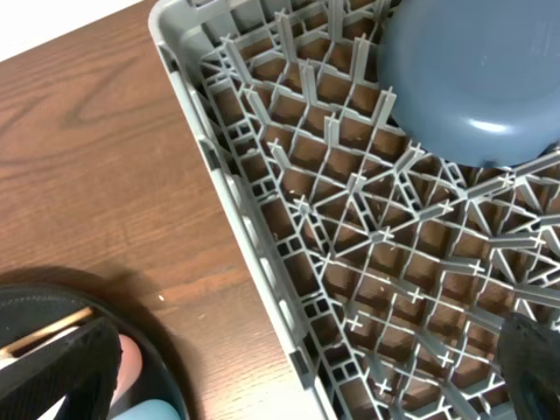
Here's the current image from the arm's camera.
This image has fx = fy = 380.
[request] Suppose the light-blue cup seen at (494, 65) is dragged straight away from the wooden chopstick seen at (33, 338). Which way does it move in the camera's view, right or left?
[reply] Right
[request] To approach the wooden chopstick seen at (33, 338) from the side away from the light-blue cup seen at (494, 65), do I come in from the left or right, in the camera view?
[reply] Left
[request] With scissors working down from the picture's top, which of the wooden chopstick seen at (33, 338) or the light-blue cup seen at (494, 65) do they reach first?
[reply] The light-blue cup
